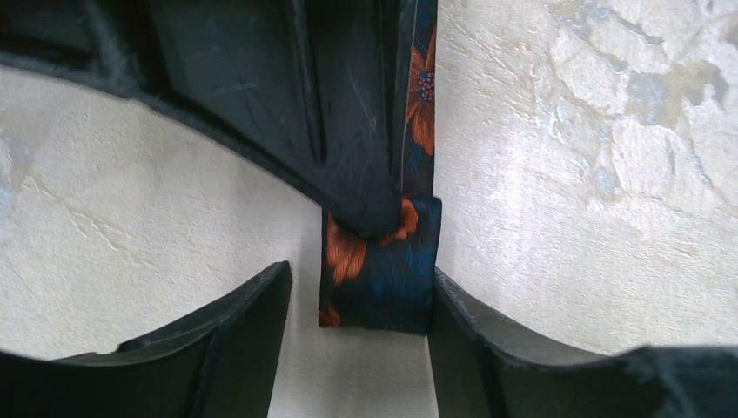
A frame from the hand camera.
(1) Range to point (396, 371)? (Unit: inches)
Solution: 6.0
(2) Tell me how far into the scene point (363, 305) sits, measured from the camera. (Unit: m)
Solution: 0.125
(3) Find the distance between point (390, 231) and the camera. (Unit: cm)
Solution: 12.0
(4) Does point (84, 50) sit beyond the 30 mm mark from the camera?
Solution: yes
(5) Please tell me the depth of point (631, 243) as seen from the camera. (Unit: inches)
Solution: 6.3
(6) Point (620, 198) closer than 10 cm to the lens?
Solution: no
